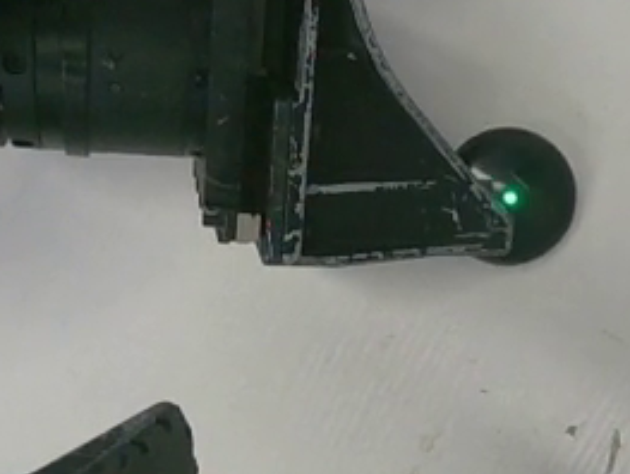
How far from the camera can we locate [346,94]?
0.273 metres

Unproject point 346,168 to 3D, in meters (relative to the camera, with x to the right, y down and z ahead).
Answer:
(0.010, -0.020, 0.282)

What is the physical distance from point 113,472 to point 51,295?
0.316 metres

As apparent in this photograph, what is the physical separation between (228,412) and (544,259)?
138 millimetres

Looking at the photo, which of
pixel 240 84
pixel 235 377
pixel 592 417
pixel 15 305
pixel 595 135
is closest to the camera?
pixel 240 84

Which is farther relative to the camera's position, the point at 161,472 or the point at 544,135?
the point at 544,135

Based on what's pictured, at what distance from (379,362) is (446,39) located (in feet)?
0.433

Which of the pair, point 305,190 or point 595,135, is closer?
point 305,190

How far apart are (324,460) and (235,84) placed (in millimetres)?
159

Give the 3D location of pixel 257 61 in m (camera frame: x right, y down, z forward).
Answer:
(-0.014, -0.046, 0.258)

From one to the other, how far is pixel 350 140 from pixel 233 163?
37mm

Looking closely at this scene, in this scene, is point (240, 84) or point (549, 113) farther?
point (549, 113)

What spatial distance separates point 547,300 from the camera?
333 millimetres

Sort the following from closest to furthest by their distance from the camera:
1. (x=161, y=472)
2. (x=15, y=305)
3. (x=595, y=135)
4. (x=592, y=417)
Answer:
(x=161, y=472) < (x=592, y=417) < (x=595, y=135) < (x=15, y=305)

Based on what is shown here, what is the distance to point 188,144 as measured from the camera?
0.907ft

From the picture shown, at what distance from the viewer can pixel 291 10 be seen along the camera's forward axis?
257 mm

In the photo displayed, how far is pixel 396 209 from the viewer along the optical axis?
0.292 metres

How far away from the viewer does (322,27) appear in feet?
0.861

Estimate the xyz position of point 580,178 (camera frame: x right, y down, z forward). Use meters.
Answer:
(0.099, -0.022, 0.339)

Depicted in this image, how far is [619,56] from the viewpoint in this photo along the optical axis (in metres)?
0.346

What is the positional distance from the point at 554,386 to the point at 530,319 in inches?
1.04

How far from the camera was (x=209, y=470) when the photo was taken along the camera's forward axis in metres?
0.370

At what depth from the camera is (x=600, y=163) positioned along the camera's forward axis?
1.108 feet
